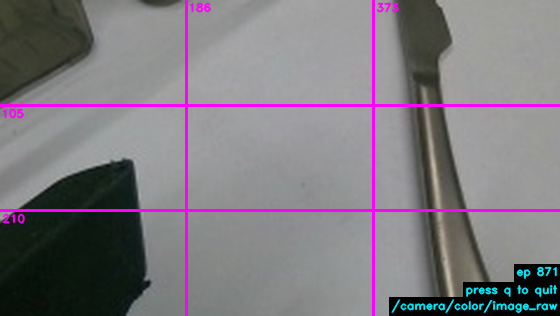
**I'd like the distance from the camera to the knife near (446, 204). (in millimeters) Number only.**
155

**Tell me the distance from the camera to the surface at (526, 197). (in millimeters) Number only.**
161

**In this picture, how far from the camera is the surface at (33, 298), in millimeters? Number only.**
65

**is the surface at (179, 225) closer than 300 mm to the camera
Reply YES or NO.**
YES

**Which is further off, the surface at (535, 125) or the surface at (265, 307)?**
surface at (535, 125)

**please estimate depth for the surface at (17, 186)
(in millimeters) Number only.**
163

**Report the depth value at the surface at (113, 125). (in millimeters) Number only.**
178

